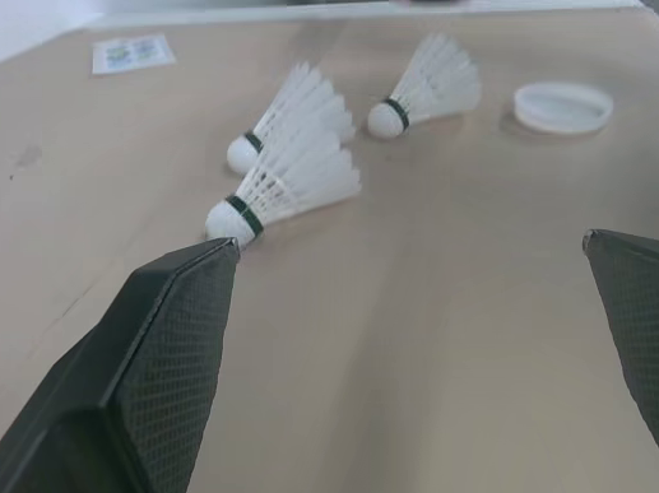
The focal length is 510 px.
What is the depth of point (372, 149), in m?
0.368
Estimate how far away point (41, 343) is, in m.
0.229
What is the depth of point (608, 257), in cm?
9.2
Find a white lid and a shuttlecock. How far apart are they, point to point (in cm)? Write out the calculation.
White lid: pixel (562, 108), depth: about 39.1 cm
Shuttlecock: pixel (440, 84), depth: about 36.5 cm
Difference across the image: about 10.0 cm
Depth difference = 39.1 - 36.5 = 2.6 cm
Total distance = sqrt(difference across the image^2 + depth difference^2) = sqrt(10.0^2 + 2.6^2) = 10.3 cm
